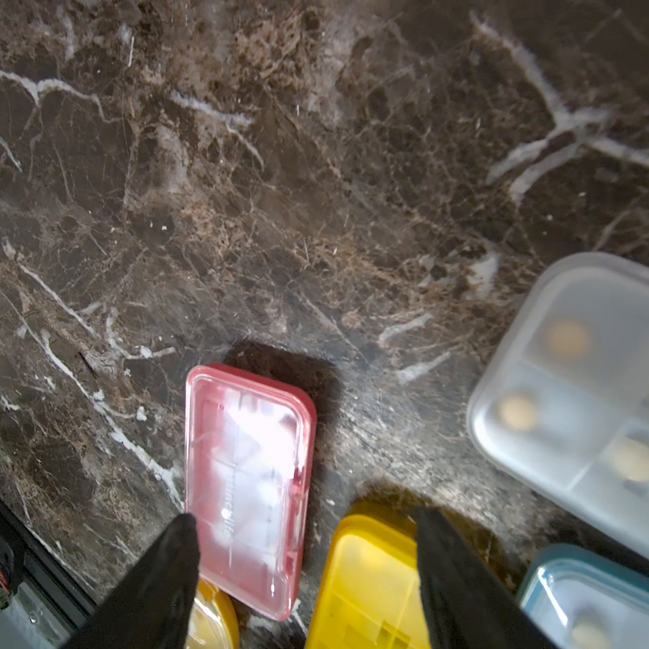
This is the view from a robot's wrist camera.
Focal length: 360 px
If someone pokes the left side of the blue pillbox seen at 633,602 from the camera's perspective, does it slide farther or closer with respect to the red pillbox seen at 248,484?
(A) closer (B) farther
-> B
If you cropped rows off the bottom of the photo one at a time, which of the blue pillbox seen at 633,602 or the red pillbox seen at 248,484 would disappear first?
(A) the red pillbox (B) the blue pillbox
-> B
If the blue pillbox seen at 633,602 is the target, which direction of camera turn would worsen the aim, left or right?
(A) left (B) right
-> A
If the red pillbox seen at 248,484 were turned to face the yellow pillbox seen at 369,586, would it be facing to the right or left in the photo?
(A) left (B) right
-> B
